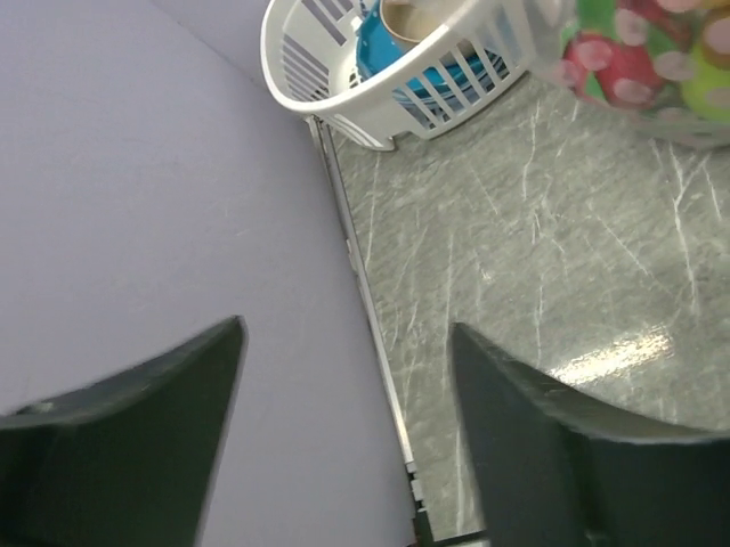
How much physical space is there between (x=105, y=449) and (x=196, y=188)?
45.8 centimetres

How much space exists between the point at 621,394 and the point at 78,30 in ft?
2.147

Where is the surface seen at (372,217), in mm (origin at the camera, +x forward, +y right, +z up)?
(642, 13, 85)

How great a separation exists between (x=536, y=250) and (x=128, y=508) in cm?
46.7

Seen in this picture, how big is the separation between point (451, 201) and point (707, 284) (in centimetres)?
28.2

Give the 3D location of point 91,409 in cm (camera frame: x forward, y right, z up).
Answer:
(7.4, -4.5, -2.2)

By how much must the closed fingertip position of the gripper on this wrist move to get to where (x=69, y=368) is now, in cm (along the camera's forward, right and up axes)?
(14.4, -19.0, -4.4)

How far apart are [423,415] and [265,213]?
0.313m

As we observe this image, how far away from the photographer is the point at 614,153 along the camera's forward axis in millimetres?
461

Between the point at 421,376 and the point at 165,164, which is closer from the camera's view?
the point at 165,164

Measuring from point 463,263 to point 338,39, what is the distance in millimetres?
468

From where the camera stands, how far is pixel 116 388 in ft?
0.285

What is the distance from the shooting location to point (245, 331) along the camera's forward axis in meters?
0.443

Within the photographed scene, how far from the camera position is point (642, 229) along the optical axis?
0.423 metres

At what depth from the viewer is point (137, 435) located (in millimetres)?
83

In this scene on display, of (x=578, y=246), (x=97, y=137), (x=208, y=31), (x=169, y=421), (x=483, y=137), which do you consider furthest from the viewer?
(x=208, y=31)

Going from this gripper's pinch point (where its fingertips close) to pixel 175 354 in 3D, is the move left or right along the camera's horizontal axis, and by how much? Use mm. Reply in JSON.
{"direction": "left", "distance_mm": 40}

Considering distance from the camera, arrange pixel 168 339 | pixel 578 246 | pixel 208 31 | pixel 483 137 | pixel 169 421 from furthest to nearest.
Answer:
pixel 208 31, pixel 483 137, pixel 578 246, pixel 168 339, pixel 169 421

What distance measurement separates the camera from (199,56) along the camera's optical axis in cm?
64.7

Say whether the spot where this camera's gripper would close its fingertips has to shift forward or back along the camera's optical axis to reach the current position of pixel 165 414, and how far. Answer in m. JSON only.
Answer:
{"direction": "back", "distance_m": 0.055}

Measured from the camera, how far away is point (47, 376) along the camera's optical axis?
0.280 m

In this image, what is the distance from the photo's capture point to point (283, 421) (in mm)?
424

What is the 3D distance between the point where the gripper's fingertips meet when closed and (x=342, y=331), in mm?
428

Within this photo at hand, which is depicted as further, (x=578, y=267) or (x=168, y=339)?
(x=578, y=267)

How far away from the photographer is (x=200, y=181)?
50.1 centimetres

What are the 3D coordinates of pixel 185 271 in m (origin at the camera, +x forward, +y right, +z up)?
(0.418, -0.167, 0.004)

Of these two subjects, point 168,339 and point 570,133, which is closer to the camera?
point 168,339
